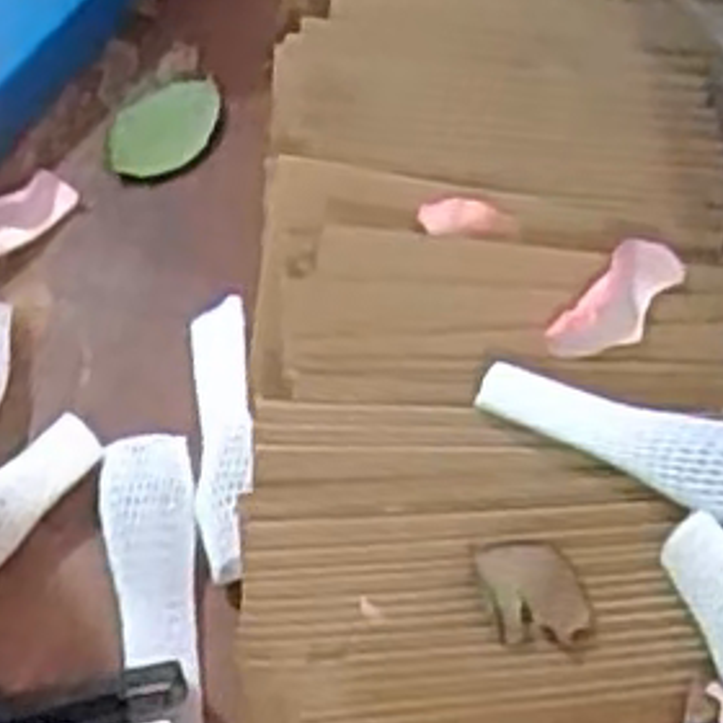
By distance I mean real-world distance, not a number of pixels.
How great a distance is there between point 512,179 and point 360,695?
0.173m

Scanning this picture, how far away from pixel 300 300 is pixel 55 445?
0.092m

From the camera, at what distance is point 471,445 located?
0.437 metres

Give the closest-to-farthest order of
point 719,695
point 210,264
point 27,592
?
point 719,695, point 27,592, point 210,264

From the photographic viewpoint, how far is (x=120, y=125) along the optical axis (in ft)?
1.786

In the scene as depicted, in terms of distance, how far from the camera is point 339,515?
42.8 cm

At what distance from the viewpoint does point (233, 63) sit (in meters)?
0.569

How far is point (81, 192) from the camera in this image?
542 millimetres

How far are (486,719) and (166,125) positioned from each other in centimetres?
25.4

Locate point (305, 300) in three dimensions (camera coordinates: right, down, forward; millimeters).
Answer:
(-16, -18, 454)

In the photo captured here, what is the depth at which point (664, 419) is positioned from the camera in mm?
418

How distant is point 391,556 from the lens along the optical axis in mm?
420

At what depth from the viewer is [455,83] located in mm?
498

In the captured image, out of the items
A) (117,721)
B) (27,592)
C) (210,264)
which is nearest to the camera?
(117,721)

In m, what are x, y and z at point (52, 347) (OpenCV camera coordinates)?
(-0.104, -0.005, 0.515)

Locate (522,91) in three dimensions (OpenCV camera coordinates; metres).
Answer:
(0.052, -0.087, 0.495)

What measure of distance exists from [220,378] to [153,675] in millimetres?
109

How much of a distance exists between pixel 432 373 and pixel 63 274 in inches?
6.02

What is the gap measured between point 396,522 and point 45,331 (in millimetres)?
158

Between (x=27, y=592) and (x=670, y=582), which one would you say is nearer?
(x=670, y=582)

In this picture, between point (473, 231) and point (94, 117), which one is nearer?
point (473, 231)

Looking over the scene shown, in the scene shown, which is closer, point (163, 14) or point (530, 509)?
point (530, 509)

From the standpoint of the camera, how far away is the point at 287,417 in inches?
17.42
